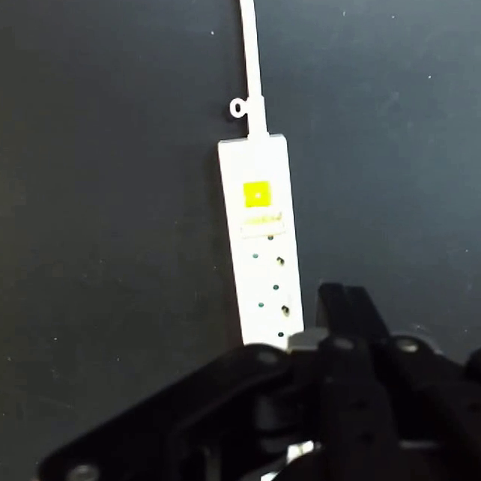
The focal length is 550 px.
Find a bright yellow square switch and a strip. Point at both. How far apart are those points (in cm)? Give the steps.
Bright yellow square switch: at (257, 194), depth ≈ 43.7 cm
Strip: at (261, 278), depth ≈ 45.5 cm
Offset in the image plane ≈ 6.7 cm
Depth offset = 45.5 - 43.7 = 1.8 cm
Total distance = √(offset in the image plane² + depth offset²) = √(6.7² + 1.8²) = 6.9 cm
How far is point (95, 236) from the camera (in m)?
0.451
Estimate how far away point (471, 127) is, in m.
0.438
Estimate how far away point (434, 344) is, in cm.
49.0
